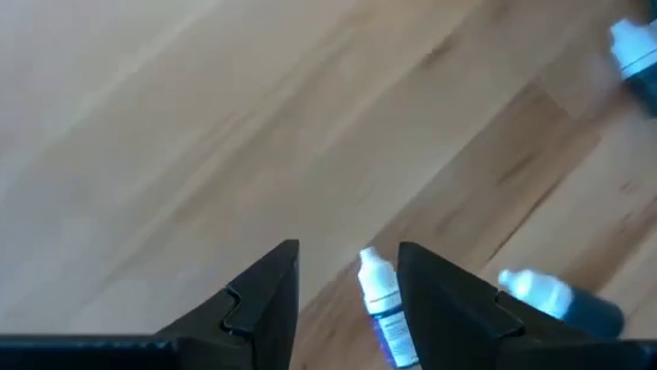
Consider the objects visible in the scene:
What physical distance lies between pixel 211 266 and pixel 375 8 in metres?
0.148

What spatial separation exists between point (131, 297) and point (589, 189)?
21.6 cm

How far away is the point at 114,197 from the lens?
17.4cm

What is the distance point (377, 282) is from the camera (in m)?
0.156

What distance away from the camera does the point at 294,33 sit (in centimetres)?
19.1

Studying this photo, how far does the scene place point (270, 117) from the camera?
0.601 ft

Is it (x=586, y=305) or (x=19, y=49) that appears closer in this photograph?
(x=586, y=305)

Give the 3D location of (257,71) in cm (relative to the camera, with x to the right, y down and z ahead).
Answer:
(-3.4, -5.5, 18.7)

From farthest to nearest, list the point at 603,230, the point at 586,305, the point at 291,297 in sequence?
the point at 603,230 → the point at 586,305 → the point at 291,297

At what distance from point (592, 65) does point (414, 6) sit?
0.093 m

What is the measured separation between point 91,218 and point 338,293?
117 millimetres

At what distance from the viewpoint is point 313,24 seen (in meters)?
0.193

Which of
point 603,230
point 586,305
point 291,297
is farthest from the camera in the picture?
point 603,230

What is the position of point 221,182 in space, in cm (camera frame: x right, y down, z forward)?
(-5.0, -0.1, 17.7)

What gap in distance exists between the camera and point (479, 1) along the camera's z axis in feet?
0.647

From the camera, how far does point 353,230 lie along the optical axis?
17.5 cm

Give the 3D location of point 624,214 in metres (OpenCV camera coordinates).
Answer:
(0.138, 0.014, 0.180)

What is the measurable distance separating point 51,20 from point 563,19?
258 millimetres

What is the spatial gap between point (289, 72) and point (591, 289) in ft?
0.563

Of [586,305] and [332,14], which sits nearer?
[586,305]

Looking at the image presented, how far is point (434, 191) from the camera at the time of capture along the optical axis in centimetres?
17.9

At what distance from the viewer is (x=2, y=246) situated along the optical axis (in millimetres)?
168
